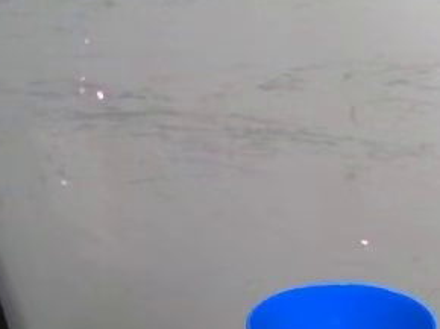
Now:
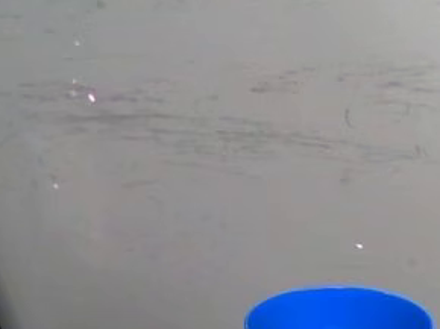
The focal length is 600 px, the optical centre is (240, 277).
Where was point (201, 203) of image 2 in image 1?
[207, 200]
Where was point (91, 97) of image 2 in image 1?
[100, 95]
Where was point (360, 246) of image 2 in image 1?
[365, 242]
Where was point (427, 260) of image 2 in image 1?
[431, 256]
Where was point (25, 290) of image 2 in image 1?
[31, 286]
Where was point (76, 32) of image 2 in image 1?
[85, 30]
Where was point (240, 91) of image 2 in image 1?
[247, 89]
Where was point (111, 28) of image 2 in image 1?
[120, 26]
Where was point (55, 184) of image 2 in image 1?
[63, 180]
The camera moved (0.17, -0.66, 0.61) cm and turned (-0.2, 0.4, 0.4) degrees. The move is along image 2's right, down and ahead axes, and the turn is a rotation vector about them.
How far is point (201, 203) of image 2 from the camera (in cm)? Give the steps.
In image 1: (207, 200)
Lens distortion: small
Without the rotation = (207, 200) rotated by (0.2, -0.4, -0.4) degrees = (202, 198)
Shift in y = 198 - 203 = -5 px, too small to triangulate
Depth ≈ 67.1 cm
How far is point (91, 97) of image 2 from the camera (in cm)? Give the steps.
In image 1: (100, 95)
Lens distortion: small
Without the rotation = (100, 95) rotated by (0.2, -0.4, -0.4) degrees = (94, 93)
Shift in y = 93 - 97 = -4 px, too small to triangulate
Depth ≈ 68.0 cm
